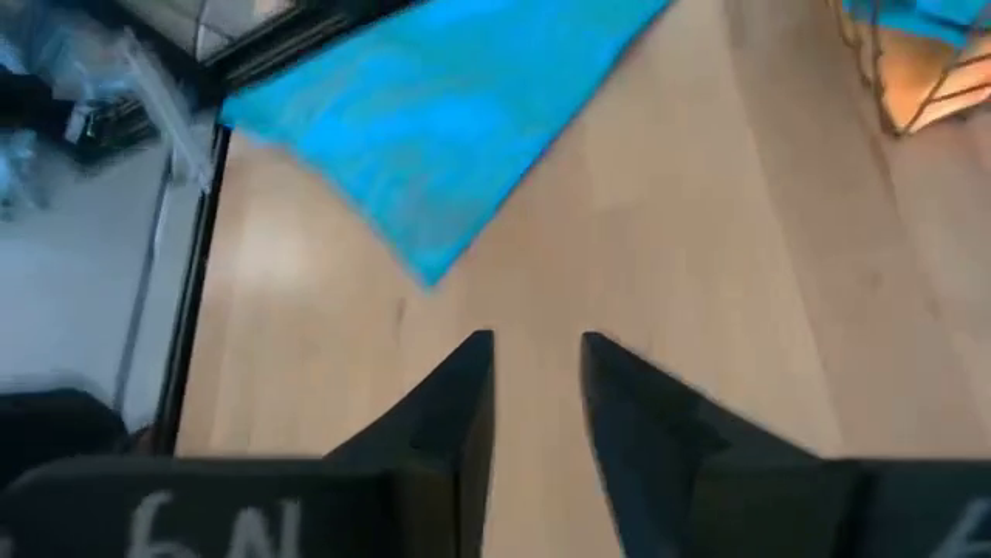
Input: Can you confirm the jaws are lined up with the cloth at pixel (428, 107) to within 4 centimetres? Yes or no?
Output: No.
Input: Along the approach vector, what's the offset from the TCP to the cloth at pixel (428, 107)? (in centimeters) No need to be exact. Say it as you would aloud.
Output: Thirty-two centimetres.
